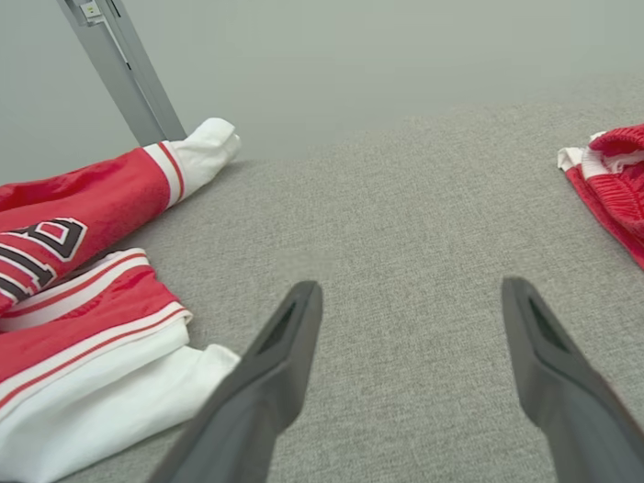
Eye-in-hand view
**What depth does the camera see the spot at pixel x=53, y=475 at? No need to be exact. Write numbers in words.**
Nineteen centimetres

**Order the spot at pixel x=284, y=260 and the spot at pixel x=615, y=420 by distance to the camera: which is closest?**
The spot at pixel x=615, y=420

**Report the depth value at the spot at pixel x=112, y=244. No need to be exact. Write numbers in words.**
Thirty-three centimetres

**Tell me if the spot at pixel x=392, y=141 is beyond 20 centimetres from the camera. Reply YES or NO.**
YES

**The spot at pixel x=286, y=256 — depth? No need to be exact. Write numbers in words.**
Twenty-seven centimetres

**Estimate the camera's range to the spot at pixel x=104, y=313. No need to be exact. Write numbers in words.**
Twenty-four centimetres

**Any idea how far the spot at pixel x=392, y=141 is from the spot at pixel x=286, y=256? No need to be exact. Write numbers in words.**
Sixteen centimetres

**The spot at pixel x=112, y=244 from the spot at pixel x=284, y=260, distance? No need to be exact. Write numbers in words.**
Fourteen centimetres

